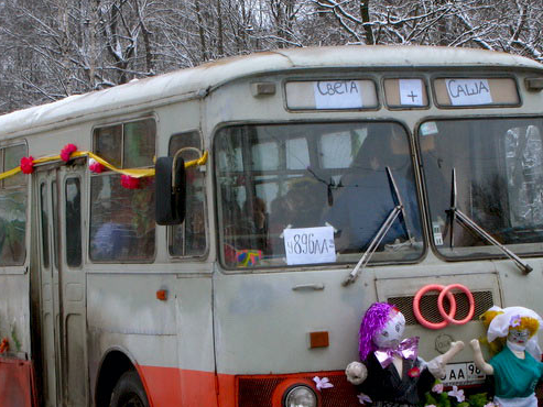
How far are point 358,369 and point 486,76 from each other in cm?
220

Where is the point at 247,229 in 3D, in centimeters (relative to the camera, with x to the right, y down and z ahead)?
(-14, 15, 781)

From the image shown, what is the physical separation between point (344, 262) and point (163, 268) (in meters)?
1.34

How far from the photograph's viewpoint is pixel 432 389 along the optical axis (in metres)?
7.72

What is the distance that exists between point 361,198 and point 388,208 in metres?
0.17

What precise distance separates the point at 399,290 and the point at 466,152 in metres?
1.05

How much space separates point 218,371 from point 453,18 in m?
20.5

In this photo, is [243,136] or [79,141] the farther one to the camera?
[79,141]

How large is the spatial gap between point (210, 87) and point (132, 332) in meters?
1.92

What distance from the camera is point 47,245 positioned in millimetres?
10463

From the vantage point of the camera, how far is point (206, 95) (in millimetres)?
8076

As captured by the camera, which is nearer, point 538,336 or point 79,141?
point 538,336

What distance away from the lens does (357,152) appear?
8034 millimetres

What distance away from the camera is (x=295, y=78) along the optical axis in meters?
8.04

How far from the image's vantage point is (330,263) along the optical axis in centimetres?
777

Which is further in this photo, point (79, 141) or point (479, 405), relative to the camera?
point (79, 141)

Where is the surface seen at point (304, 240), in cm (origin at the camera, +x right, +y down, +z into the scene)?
(19, 21, 776)

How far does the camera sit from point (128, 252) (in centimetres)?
912

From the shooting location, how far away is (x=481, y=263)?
8.11 metres

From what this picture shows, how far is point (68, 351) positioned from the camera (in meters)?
10.1

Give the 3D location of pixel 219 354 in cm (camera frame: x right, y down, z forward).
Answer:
(-30, 87, 778)
